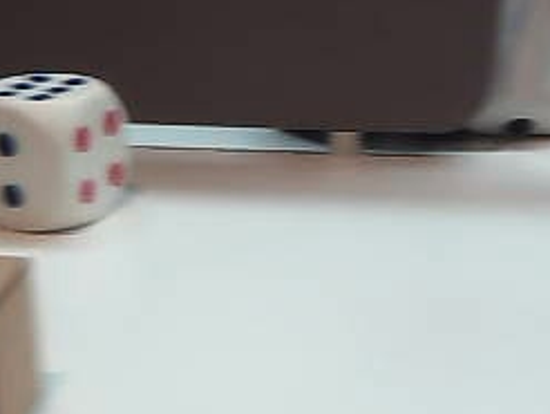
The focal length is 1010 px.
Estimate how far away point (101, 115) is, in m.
0.635
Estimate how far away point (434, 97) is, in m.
0.722
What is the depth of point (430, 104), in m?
0.724
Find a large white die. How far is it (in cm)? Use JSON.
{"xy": [45, 162], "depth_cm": 61.0}
